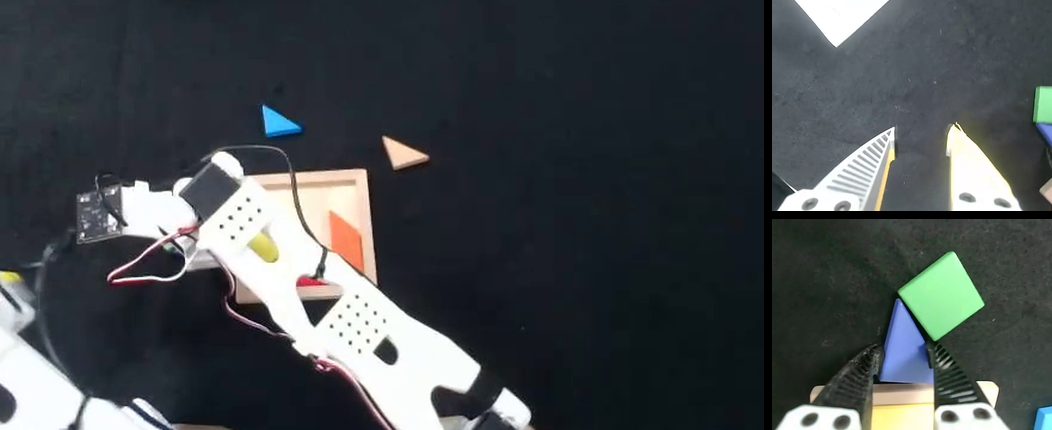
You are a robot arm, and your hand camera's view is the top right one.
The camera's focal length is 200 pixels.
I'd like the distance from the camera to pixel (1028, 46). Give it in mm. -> It's 206 millimetres away.
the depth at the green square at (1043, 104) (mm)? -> Its depth is about 202 millimetres.
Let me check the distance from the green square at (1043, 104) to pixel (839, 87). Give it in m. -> 0.214 metres
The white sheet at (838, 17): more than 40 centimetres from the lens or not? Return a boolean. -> false
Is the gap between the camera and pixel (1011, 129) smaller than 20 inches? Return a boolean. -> true
